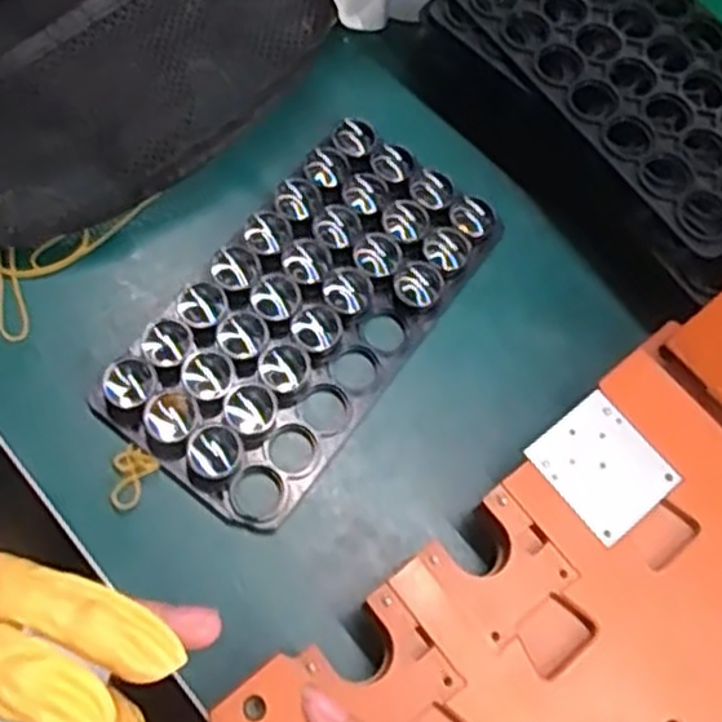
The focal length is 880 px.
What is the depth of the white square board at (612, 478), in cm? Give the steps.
Opposite edges: (558, 421), (646, 515)
Actual span ≈ 5.2 cm
Span in the image = √((646 − 558)² + (515 − 421)²) = 129 px
Depth = focal length × actual span ÷ span in the image = 880 × 5.2 ÷ 129 = 35.5 cm
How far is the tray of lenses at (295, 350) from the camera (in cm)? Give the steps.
Opposite edges: (415, 157), (169, 478)
Actual span ≈ 18.5 cm
Span in the image = √((415 − 169)² + (478 − 157)²) = 404 px
Depth = focal length × actual span ÷ span in the image = 880 × 18.5 ÷ 404 = 40.3 cm
